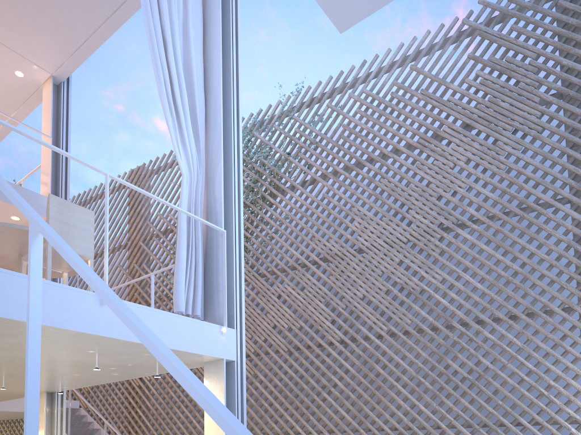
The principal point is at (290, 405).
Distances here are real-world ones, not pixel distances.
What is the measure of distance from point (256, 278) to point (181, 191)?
7.72 ft

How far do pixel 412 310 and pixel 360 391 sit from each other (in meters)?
1.56

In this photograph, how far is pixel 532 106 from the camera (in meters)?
3.34

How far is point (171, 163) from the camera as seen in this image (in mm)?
5310

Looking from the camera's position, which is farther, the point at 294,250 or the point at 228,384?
the point at 294,250

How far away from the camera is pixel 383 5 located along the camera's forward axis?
133 inches

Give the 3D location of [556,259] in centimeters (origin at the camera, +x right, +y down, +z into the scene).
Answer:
(186, -102, 325)

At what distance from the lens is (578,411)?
313cm

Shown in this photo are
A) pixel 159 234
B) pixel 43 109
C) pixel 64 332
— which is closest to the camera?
pixel 64 332

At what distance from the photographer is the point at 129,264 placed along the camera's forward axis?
219 inches

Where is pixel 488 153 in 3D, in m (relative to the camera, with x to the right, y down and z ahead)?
(1.47, -1.87, 3.47)

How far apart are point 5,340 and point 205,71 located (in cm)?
184

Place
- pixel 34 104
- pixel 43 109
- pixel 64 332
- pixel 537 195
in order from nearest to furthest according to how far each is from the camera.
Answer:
1. pixel 64 332
2. pixel 537 195
3. pixel 43 109
4. pixel 34 104

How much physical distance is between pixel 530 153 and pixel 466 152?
48.5 inches

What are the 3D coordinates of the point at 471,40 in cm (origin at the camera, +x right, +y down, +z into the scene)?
(141, -285, 365)

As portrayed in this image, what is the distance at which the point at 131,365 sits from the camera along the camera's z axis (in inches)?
97.6

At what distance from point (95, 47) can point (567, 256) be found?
3700 millimetres

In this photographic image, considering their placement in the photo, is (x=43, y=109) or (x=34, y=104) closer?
(x=43, y=109)

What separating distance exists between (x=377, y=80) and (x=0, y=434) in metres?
6.40

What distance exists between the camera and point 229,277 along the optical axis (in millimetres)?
2463

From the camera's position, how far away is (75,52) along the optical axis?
3.47m

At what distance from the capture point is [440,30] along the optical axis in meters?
3.79

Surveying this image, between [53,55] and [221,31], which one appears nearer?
[221,31]
